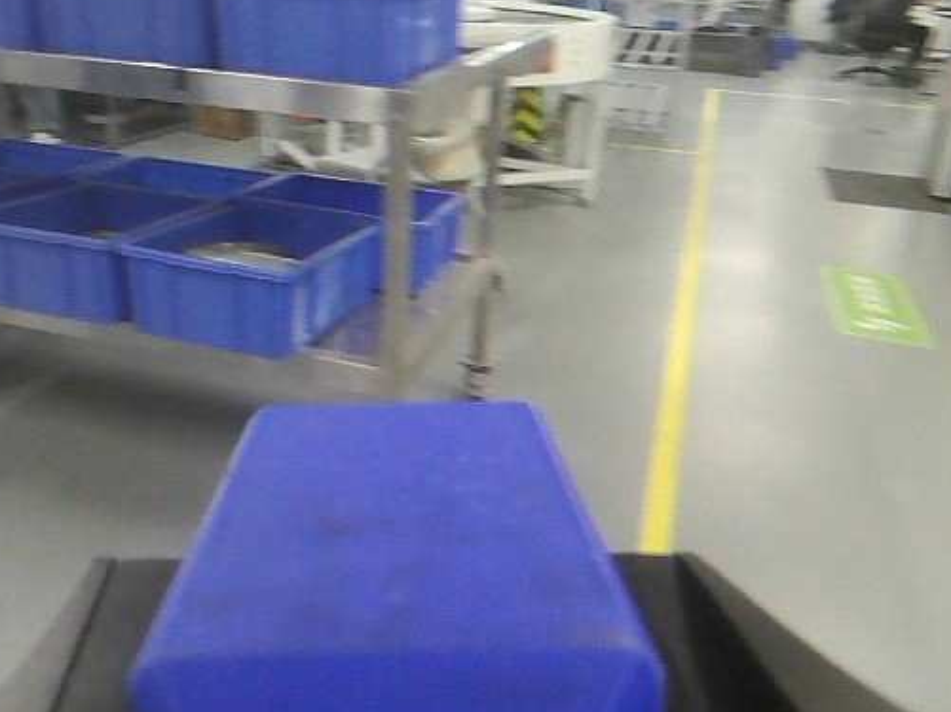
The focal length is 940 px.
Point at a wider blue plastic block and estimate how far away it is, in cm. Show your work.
Pixel: (397, 655)
Edges: (152, 626), (642, 626)
Apparent size = 642 - 152 = 490 px
Actual size ≈ 4.1 cm
Depth = focal length × actual size / apparent size = 940 × 4.1 / 490 = 7.9 cm
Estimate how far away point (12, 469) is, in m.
2.04
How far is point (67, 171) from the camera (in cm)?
239.1
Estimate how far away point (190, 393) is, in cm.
238.5
